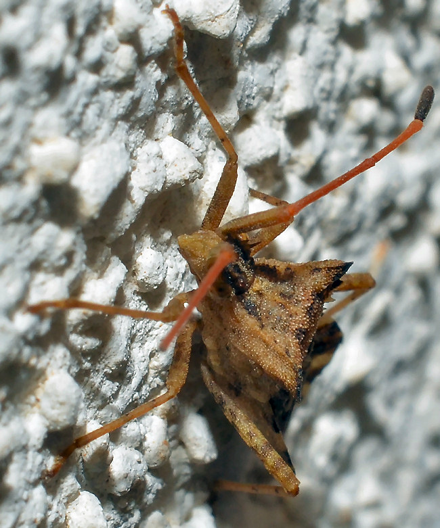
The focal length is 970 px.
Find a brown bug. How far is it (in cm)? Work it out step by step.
Location: (249, 310)
Edges: (174, 13), (218, 486)
Apparent size = √((218 − 174)² + (486 − 13)²) = 475 px
Actual size ≈ 1.3 cm
Depth = focal length × actual size / apparent size = 970 × 1.3 / 475 = 2.7 cm
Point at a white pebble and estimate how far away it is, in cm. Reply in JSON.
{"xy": [99, 176], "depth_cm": 2.0}
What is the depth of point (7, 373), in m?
0.019
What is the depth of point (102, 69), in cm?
2.0
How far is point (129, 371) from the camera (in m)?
0.023
